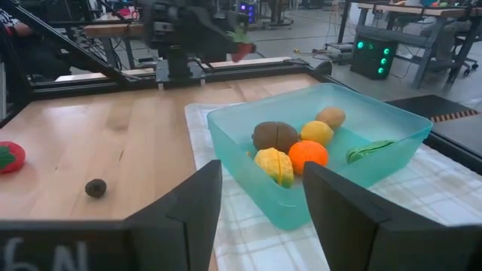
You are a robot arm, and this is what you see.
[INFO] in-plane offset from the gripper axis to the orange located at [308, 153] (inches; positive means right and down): (3.0, 3.2)
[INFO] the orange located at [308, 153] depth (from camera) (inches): 12.5
